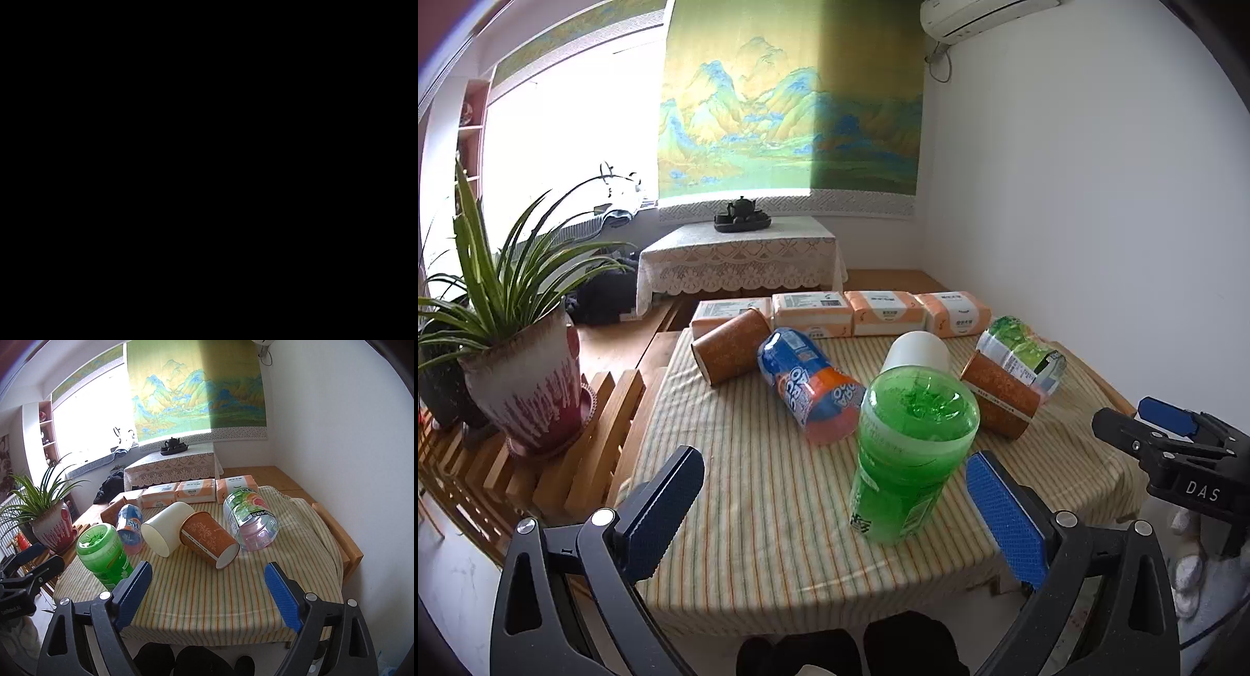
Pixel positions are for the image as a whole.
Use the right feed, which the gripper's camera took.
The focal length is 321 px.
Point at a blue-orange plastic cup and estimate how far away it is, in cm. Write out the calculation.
Position in the image: (808, 388)
Opposite edges: (784, 402), (834, 366)
Span in the image = √((834 − 784)² + (402 − 366)²) = 62 px
Actual span ≈ 5.5 cm
Depth = focal length × actual span / span in the image = 321 × 5.5 / 62 = 28.5 cm
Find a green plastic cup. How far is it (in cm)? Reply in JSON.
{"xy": [912, 453], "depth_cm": 14.6}
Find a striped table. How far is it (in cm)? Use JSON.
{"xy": [751, 500], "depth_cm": 22.9}
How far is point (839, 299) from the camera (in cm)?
47.8
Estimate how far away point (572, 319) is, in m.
1.123
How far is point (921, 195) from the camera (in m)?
1.704
